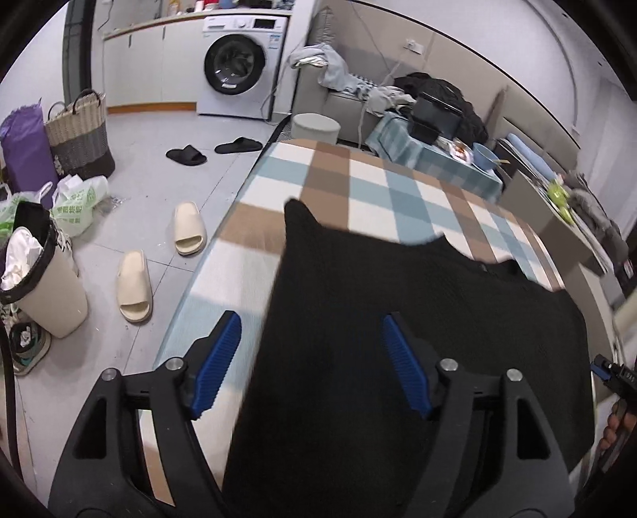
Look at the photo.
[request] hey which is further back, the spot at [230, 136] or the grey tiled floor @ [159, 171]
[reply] The spot at [230, 136]
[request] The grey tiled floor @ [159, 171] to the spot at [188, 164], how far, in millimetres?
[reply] 183 millimetres
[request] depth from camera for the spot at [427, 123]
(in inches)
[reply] 44.0 inches
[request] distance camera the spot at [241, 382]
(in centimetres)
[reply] 17.0 centimetres
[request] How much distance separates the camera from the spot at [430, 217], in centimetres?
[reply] 37.7 centimetres
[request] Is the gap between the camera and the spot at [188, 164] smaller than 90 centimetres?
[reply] No
